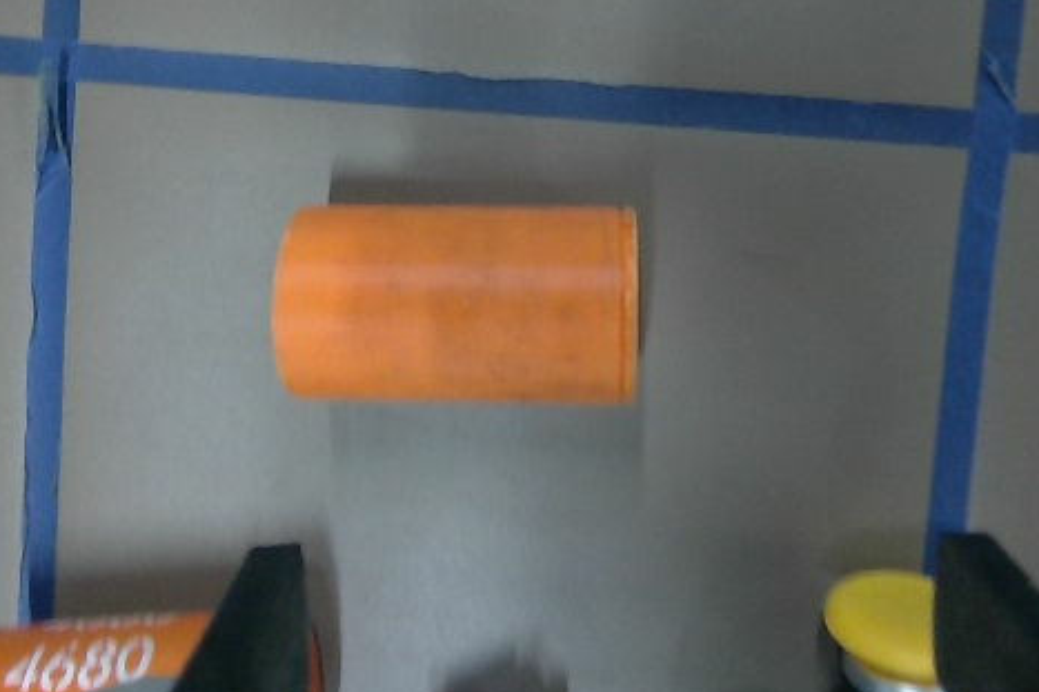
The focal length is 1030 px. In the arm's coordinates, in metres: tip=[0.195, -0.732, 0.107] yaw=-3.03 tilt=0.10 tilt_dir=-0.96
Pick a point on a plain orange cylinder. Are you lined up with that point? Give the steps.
Plain orange cylinder: pixel (399, 301)
Where the gripper would land: (601, 399)
Offset right in the picture ≈ -0.045 m
Offset up in the picture ≈ 0.032 m
Picture right, in the arm's axes = (cos(yaw), sin(yaw)) = (cos(-3.03), sin(-3.03)) = (-0.994, -0.111)
Picture up, in the arm's axes = (-sin(yaw), cos(yaw)) = (0.111, -0.994)
Move = offset right * picture right + offset up * picture up = -0.045 * (-0.994, -0.111) + 0.032 * (0.111, -0.994) = (0.048, -0.027) m
New position = tip + move = (0.195, -0.732) + (0.048, -0.027) = (0.243, -0.759) m
Distance to move = sqrt(0.048^2 + (-0.027)^2) = 0.055 m
Lined up (within 0.02 m)? 0.055 >= 0.02, so no
